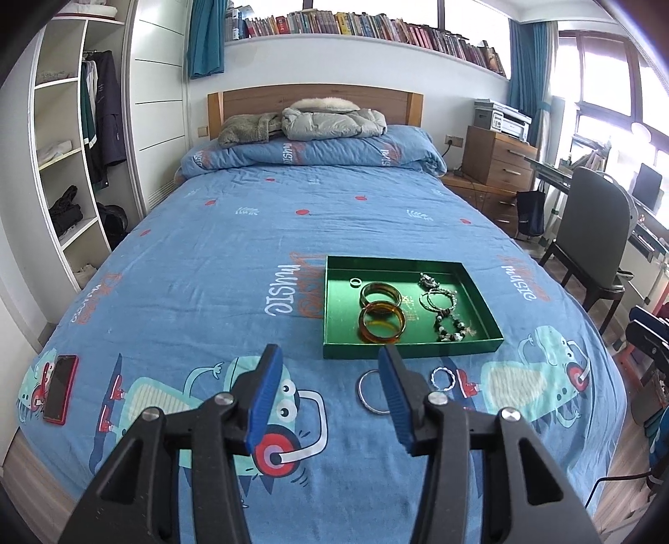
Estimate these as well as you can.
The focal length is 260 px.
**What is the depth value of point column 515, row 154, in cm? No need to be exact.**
138 centimetres

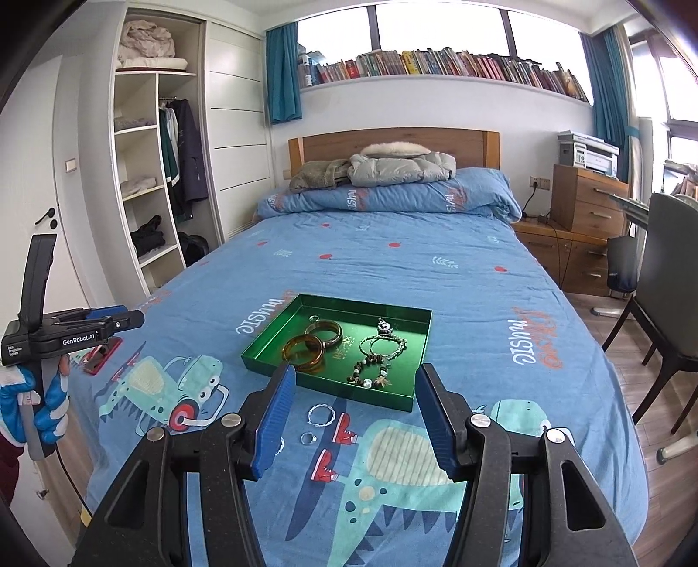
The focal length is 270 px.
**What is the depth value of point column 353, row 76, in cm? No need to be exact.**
153 centimetres

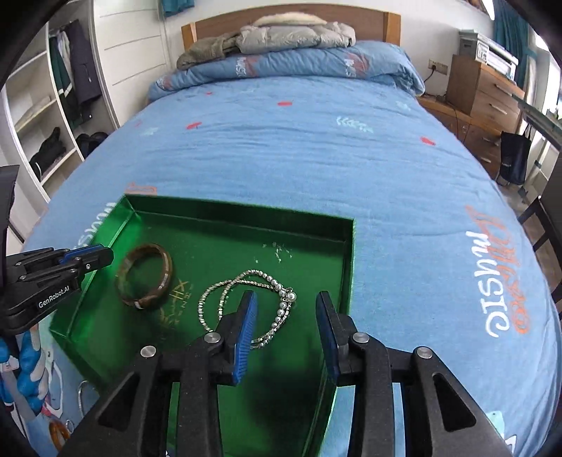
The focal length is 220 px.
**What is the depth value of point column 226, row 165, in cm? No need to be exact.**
32 centimetres

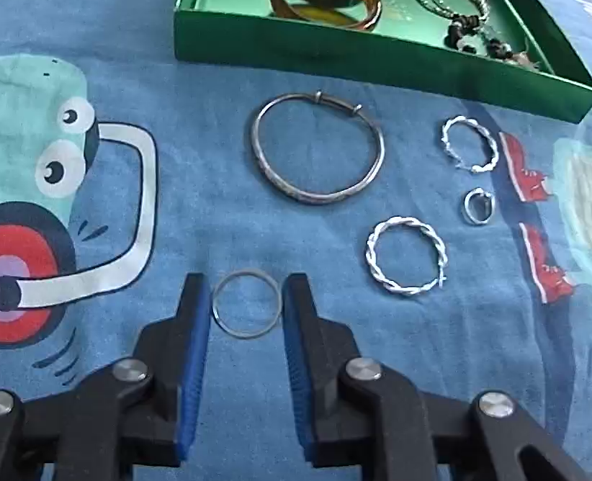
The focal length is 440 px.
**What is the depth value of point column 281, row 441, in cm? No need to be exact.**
16 centimetres

